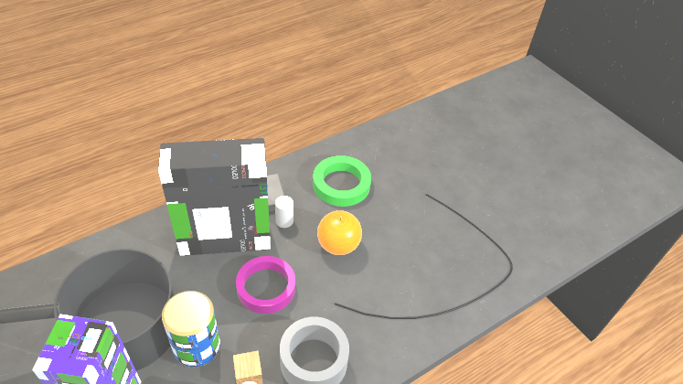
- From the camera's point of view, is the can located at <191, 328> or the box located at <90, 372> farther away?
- the can
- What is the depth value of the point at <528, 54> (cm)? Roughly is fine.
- approximately 150 cm
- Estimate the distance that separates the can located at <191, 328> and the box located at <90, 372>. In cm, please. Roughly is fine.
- approximately 17 cm
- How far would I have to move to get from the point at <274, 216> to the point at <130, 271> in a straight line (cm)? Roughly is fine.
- approximately 28 cm
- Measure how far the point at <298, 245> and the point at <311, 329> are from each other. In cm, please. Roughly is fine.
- approximately 19 cm
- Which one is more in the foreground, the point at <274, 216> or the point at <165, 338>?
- the point at <165, 338>
